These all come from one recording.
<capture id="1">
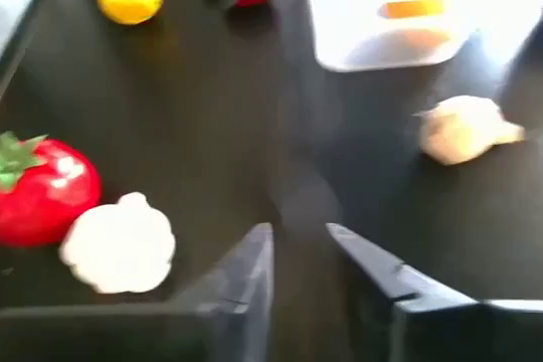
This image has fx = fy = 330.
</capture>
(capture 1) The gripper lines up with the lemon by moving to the left.
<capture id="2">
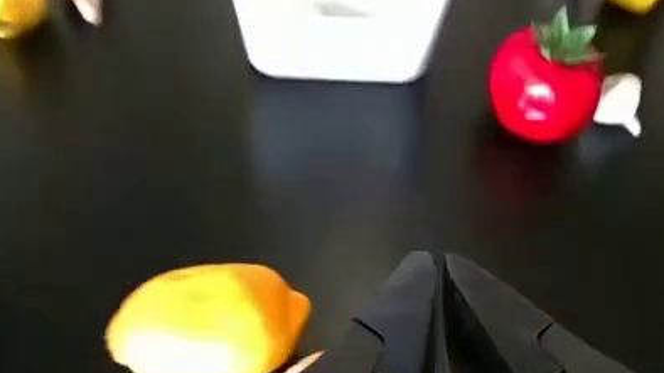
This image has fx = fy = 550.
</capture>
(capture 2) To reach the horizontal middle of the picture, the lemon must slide right.
